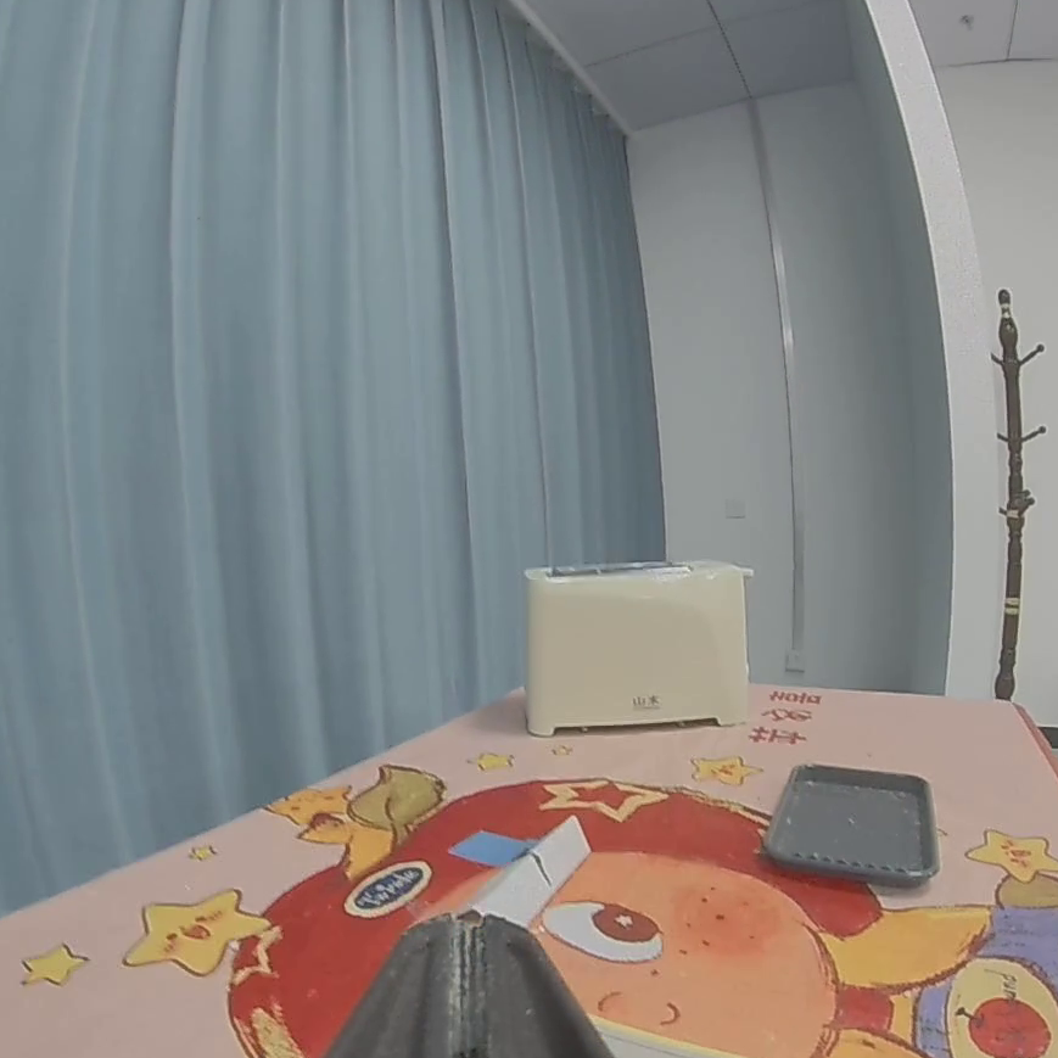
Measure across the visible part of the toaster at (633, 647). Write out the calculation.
True size ≈ 21.9 cm
Edge pixels: (527, 651), (745, 643)
Size in pixels = sqrt((745 - 527)^2 + (651 - 643)^2) = 218 px
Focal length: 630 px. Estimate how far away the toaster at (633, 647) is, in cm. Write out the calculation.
Distance from the camera = focal length * true size / size in pixels = 630 * 21.9 / 218 = 63.3 cm
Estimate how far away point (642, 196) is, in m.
2.606
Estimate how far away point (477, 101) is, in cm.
157.5
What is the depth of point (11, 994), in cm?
25.1
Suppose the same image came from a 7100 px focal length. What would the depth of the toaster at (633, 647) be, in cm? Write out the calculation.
Distance from the camera = focal length * true size / size in pixels = 7100 * 21.9 / 218 = 713.3 cm
